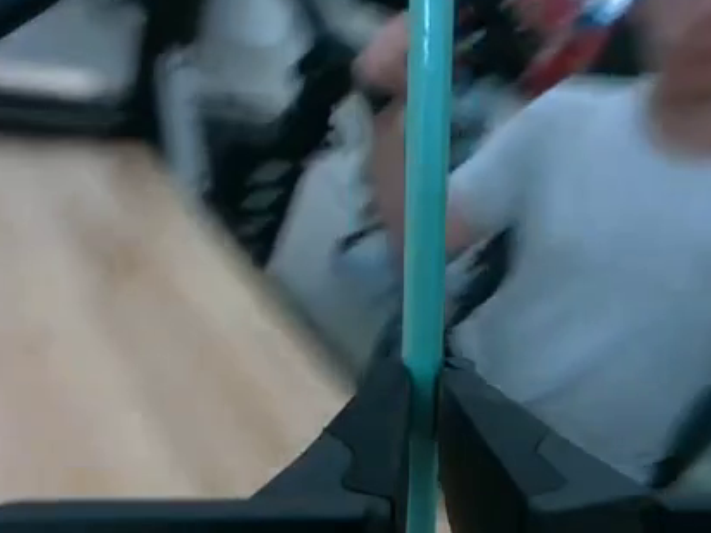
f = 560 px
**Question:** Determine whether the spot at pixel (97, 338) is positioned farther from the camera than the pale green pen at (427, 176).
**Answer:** Yes.

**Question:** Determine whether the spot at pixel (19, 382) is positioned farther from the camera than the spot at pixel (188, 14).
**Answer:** No.

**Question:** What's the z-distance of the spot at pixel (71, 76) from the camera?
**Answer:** 0.584 m.

